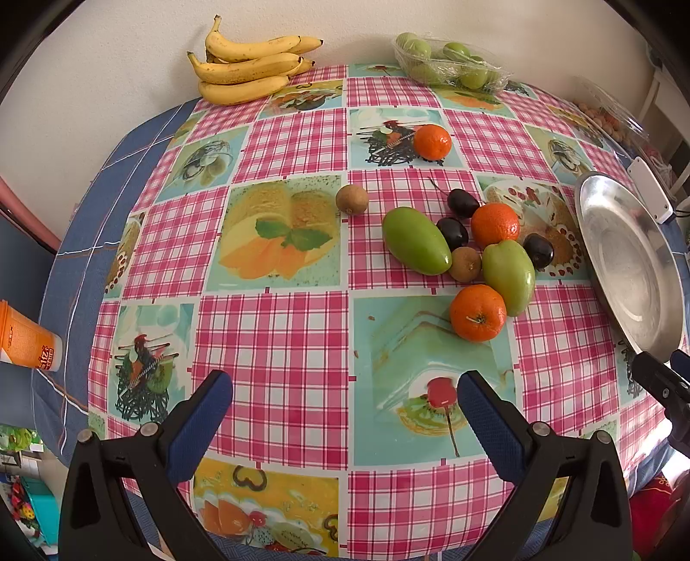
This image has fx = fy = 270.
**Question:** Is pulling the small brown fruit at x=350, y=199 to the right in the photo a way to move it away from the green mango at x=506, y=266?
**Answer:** no

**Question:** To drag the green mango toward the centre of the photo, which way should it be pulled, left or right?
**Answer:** left

